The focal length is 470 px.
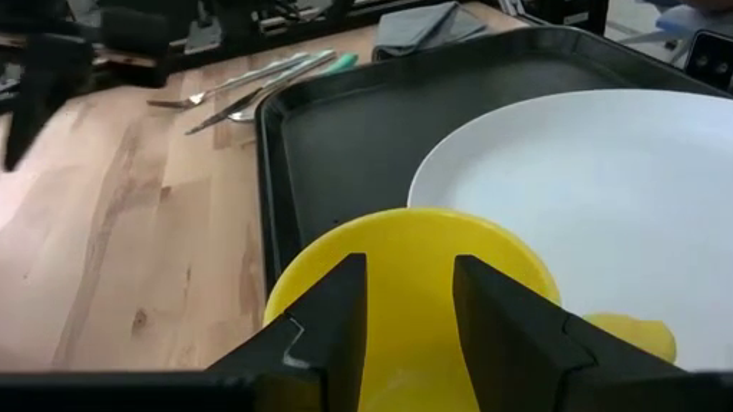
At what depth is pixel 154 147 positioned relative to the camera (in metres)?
0.468

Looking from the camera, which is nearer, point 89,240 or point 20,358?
point 20,358

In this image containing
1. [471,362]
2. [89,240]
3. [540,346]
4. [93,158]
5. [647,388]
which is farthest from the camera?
[93,158]

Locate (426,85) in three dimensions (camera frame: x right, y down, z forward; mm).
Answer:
(61, -123, 471)

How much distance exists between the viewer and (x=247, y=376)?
0.036m

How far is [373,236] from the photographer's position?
18.5 cm

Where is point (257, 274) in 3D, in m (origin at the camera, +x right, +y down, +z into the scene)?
(-0.069, 0.044, 0.297)

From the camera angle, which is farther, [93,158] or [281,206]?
[93,158]

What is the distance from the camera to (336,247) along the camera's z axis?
0.181 metres

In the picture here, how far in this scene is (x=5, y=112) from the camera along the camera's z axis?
2.052 ft

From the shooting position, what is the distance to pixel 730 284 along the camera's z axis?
9.09 inches

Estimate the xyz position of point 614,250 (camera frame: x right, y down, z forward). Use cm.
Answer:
(14.0, 2.5, 26.1)

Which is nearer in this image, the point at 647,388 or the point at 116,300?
the point at 647,388

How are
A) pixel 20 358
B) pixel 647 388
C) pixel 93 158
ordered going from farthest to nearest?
pixel 93 158, pixel 20 358, pixel 647 388

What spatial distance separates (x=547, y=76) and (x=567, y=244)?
243 millimetres

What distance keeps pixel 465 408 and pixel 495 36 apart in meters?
0.413

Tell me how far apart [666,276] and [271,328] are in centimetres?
24.2

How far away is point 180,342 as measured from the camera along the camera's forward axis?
26.4cm

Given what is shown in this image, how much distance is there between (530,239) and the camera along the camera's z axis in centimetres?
27.6

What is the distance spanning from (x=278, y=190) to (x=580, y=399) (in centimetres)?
30.7

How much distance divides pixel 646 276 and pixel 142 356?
0.276 m

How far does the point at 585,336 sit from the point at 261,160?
32.9 cm

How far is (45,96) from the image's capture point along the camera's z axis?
0.265 metres
